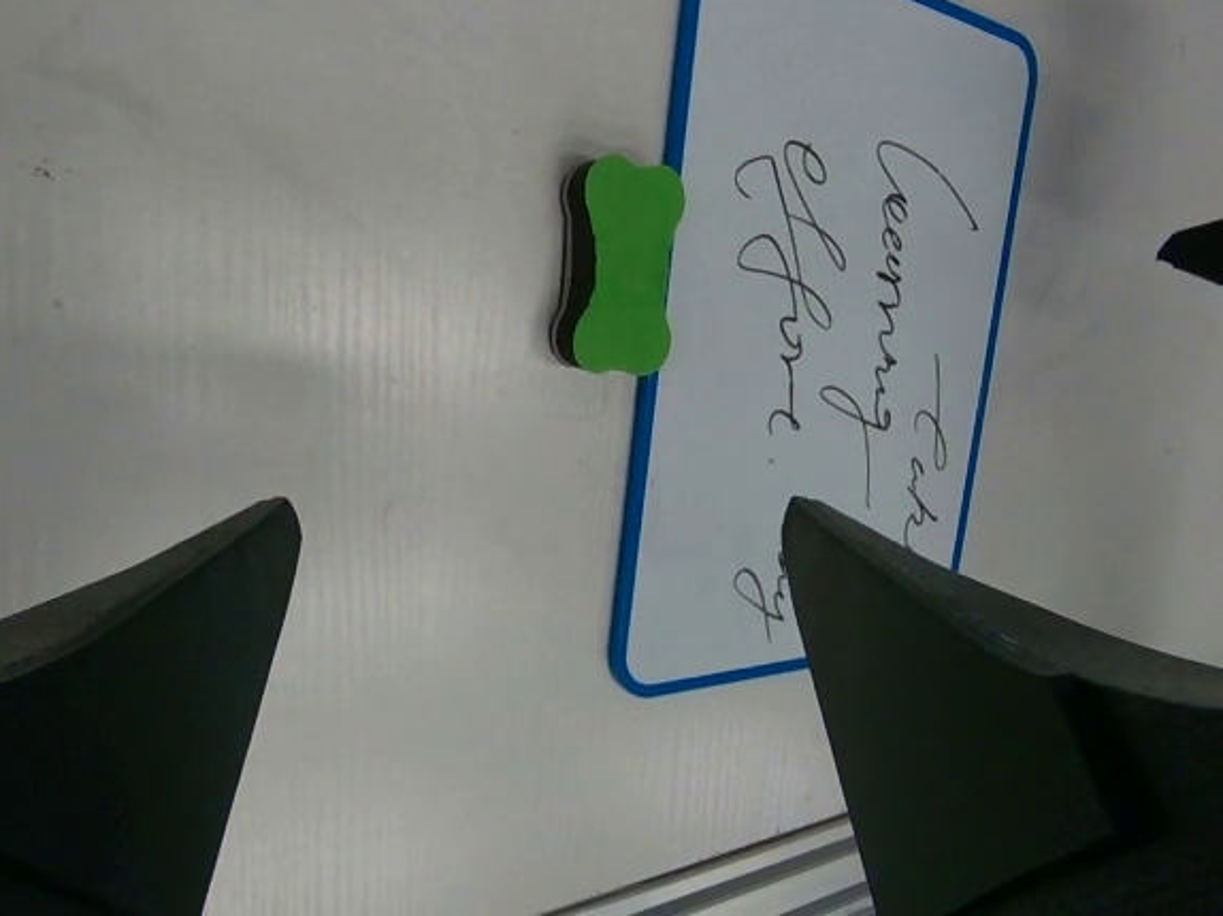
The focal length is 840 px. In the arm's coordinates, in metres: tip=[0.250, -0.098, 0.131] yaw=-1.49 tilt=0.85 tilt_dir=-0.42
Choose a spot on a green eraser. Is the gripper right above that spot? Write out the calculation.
Green eraser: pixel (623, 207)
Where the gripper would land: (347, 413)
Gap right in the image ~ 0.088 m
Gap up in the image ~ 0.064 m
Image right, in the arm's axes = (cos(yaw), sin(yaw)) = (cos(-1.49), sin(-1.49)) = (0.081, -0.997)
Image up, in the arm's axes = (-sin(yaw), cos(yaw)) = (0.997, 0.081)
Move = gap right * image right + gap up * image up = 0.088 * (0.081, -0.997) + 0.064 * (0.997, 0.081) = (0.071, -0.083) m
Target = tip + move = (0.250, -0.098) + (0.071, -0.083) = (0.321, -0.181) m
Distance to move = sqrt(0.071**2 + (-0.083)**2) = 0.109 m
Lined up (within 0.02 m)? 0.109 >= 0.02, so no
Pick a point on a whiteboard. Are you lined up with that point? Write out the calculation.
Whiteboard: pixel (851, 111)
Where the gripper would land: (347, 413)
Gap right in the image ~ 0.207 m
Gap up in the image ~ 0.108 m
Image right, in the arm's axes = (cos(yaw), sin(yaw)) = (cos(-1.49), sin(-1.49)) = (0.081, -0.997)
Image up, in the arm's axes = (-sin(yaw), cos(yaw)) = (0.997, 0.081)
Move = gap right * image right + gap up * image up = 0.207 * (0.081, -0.997) + 0.108 * (0.997, 0.081) = (0.124, -0.198) m
Target = tip + move = (0.250, -0.098) + (0.124, -0.198) = (0.374, -0.296) m
Distance to move = sqrt(0.124**2 + (-0.198)**2) = 0.234 m
Lined up (within 0.02 m)? 0.234 >= 0.02, so no
